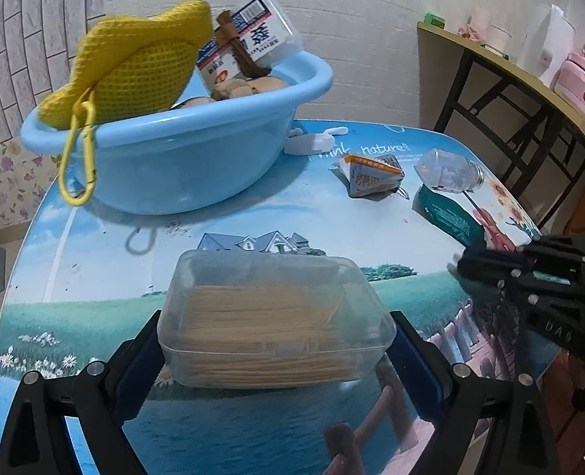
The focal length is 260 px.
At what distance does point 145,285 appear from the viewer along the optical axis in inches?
5.60

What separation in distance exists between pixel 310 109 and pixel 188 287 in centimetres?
78.3

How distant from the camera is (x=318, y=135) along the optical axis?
0.238m

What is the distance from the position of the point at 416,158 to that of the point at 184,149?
0.269 m

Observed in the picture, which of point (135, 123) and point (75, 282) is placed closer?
point (135, 123)

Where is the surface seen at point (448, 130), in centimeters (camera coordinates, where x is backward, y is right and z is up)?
(-94.7, 69.6, 47.0)

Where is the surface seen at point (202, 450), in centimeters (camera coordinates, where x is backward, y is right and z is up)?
(-8.9, -4.1, -10.2)

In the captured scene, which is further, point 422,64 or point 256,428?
point 422,64

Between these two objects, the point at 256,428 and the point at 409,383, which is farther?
the point at 256,428

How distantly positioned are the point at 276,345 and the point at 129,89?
0.124m

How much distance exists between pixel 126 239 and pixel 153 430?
129mm

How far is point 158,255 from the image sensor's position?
0.157 metres

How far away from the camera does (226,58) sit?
0.475 ft

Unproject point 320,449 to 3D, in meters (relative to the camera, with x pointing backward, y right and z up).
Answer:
(-0.097, 0.015, -0.102)

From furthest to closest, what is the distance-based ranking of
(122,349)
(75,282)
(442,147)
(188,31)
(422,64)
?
(422,64)
(442,147)
(75,282)
(188,31)
(122,349)

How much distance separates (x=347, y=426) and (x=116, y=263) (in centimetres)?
17.2

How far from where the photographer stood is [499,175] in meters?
1.290

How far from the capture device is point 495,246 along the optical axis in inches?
8.06

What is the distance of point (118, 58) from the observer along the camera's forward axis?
73 millimetres

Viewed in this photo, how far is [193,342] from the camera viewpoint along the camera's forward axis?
76mm

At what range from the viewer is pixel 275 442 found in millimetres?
97

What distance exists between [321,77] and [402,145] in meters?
0.202

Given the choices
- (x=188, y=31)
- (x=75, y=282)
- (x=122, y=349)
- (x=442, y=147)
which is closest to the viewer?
(x=122, y=349)
